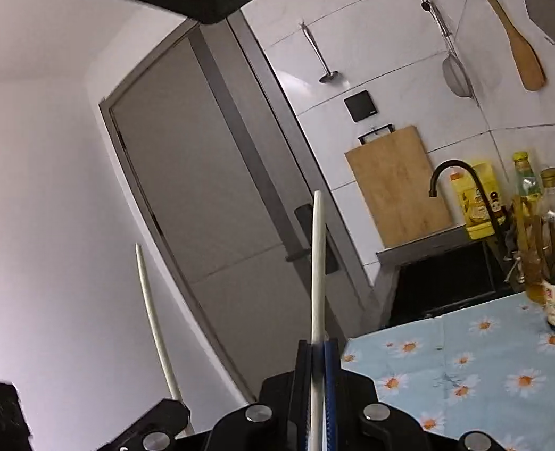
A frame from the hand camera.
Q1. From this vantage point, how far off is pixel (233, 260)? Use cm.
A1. About 144.6 centimeters

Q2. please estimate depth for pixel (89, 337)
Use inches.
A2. About 46.2 inches

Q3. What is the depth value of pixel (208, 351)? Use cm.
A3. About 164.9 centimeters

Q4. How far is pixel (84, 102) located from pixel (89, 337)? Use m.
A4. About 1.237 meters

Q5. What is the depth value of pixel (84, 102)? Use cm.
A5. About 150.9 centimeters

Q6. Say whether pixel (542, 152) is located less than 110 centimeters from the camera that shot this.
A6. Yep

